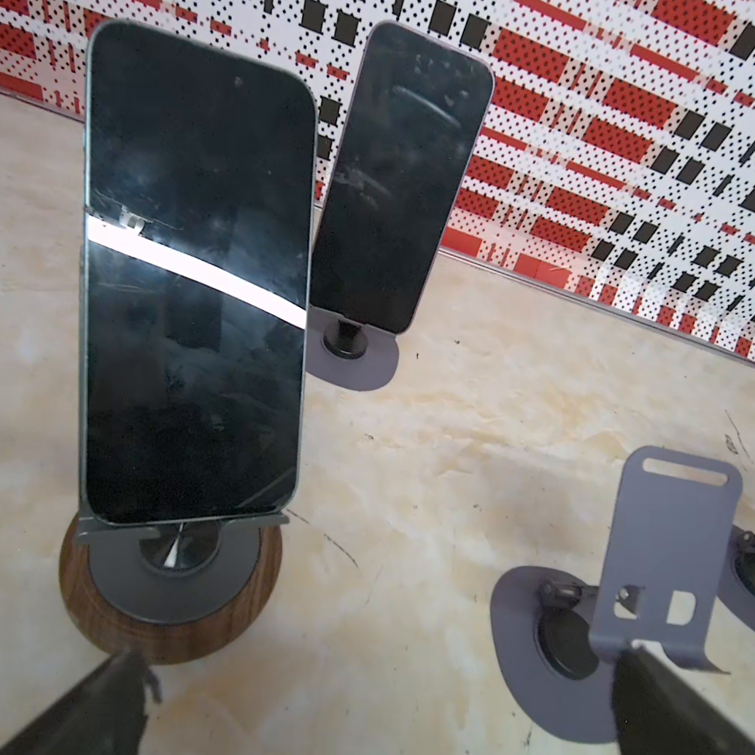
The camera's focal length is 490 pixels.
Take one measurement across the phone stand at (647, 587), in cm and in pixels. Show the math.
Physical size: about 13.0 cm
Endpoints: (521, 707), (737, 503)
Size in the image = sqrt((737 - 521)^2 + (707 - 503)^2) = 297 px
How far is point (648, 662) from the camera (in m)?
0.086
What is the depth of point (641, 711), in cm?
8.6
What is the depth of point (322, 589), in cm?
24.1
